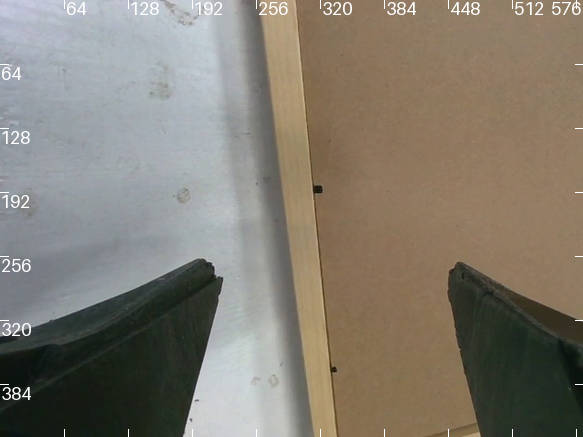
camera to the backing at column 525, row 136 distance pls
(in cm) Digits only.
23.9

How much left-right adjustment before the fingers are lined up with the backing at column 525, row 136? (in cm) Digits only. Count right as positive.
11.4

